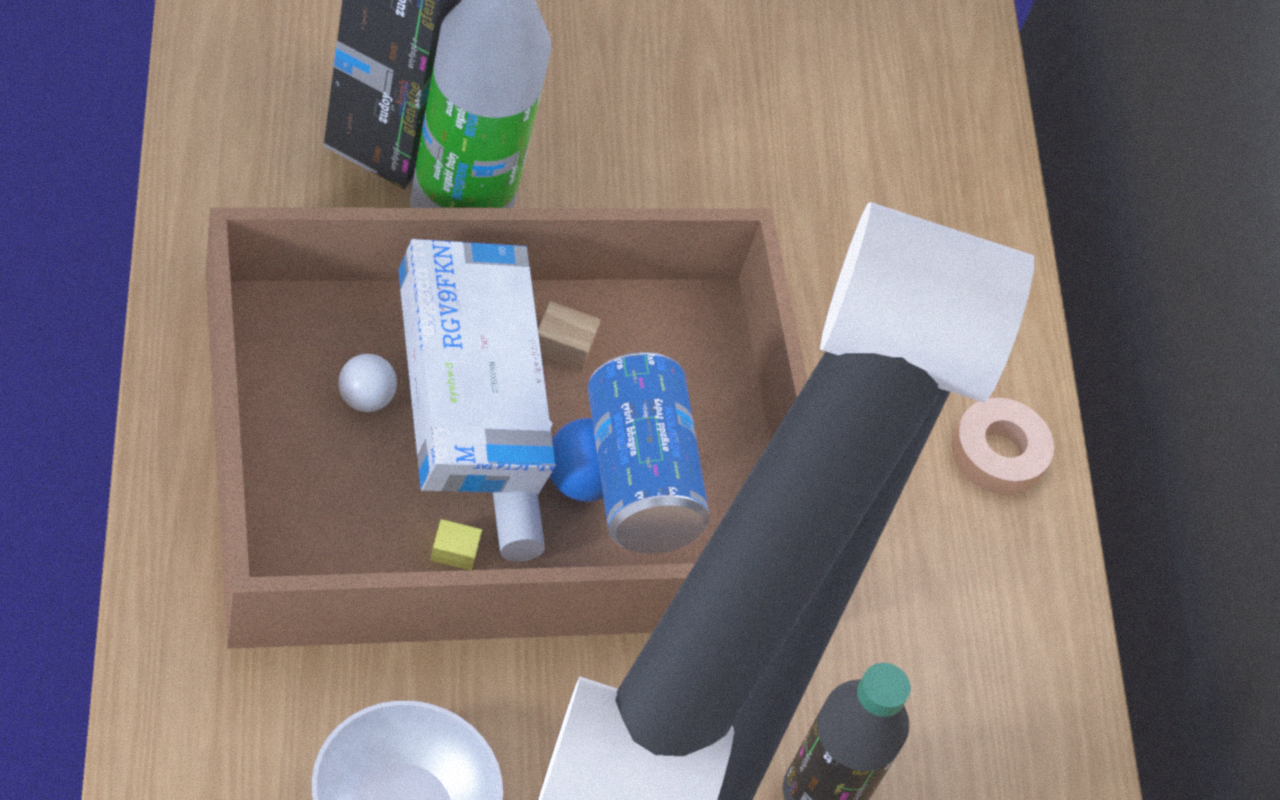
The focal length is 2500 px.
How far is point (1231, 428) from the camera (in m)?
1.741
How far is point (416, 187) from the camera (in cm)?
180.7
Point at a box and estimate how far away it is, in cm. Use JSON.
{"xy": [475, 368], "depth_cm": 167.6}
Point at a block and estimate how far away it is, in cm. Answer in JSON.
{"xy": [456, 544], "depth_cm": 166.3}
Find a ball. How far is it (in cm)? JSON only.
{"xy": [367, 382], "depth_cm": 169.8}
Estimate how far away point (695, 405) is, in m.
1.783
